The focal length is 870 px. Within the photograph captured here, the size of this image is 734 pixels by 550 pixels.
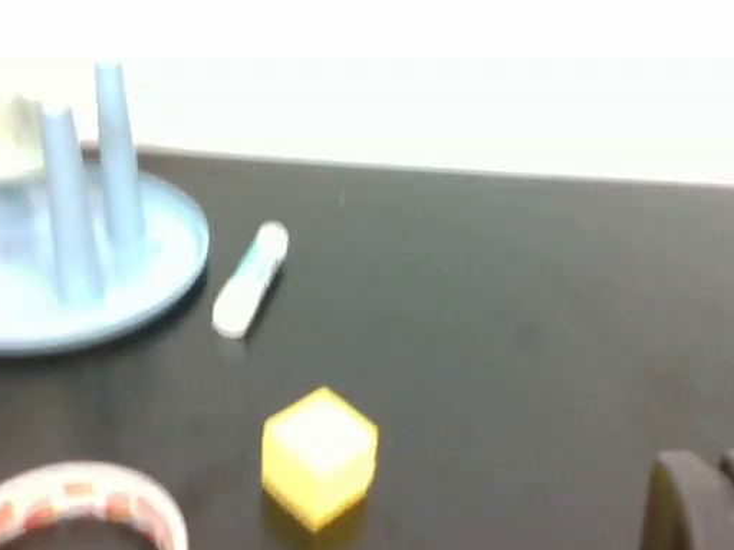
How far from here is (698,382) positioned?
1.709ft

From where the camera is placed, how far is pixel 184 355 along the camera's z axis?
49.9cm

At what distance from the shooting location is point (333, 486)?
0.398m

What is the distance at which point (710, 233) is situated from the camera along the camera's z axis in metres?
0.677

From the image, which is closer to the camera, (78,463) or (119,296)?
(78,463)

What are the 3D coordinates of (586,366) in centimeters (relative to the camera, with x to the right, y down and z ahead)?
(13.2, 5.5, 52.3)

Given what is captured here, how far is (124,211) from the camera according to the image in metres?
0.580

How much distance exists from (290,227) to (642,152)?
339 millimetres

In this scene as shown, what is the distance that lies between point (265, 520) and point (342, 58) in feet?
1.443

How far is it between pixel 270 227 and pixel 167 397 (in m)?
0.166

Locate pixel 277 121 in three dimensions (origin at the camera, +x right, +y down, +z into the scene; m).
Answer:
(-0.077, -0.134, 0.752)

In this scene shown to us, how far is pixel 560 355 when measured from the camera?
1.740ft

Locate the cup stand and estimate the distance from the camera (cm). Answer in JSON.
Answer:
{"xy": [45, 299], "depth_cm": 53.1}

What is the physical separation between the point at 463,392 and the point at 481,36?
1.158 ft

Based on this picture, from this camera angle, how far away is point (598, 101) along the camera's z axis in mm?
750

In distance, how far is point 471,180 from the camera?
0.722 m

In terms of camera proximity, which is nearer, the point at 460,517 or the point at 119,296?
the point at 460,517

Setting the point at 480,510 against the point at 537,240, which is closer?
the point at 480,510
